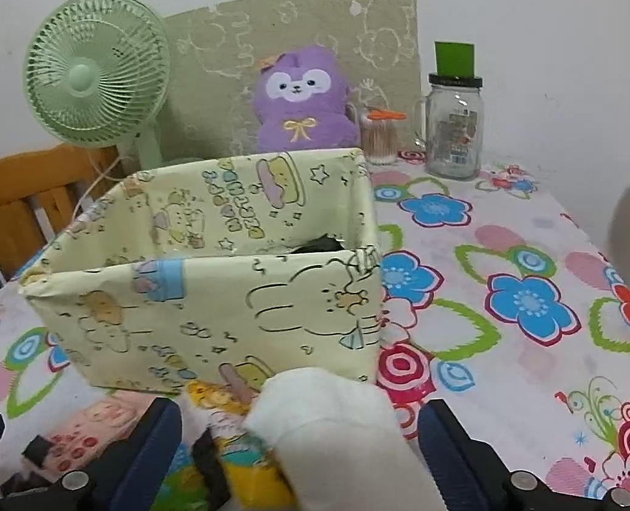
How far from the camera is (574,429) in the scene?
16.1 centimetres

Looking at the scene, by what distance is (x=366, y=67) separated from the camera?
1.814ft

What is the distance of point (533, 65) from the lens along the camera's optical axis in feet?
1.652

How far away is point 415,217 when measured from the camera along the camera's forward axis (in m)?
0.389

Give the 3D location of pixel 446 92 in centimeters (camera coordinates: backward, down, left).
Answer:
(-43.3, -21.5, -16.9)

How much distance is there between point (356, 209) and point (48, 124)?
46.6cm

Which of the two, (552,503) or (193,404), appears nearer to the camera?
(552,503)

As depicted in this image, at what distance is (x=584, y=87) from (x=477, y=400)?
0.641m

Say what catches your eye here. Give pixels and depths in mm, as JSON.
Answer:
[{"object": "box", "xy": [217, 279], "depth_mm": 155}, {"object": "white cloth", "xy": [351, 467], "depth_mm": 122}]

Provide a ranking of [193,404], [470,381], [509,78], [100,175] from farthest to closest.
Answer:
[100,175] > [509,78] > [470,381] > [193,404]

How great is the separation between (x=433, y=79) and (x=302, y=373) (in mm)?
427

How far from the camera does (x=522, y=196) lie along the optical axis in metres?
0.431

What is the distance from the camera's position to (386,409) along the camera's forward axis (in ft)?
0.553

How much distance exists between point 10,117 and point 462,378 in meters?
0.954

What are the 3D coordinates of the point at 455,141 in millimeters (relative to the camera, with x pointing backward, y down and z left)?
(-456, -154, -184)

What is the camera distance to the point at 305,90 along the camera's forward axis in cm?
49.0

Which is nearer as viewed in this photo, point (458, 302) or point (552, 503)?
point (552, 503)

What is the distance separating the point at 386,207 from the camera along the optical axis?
417 millimetres
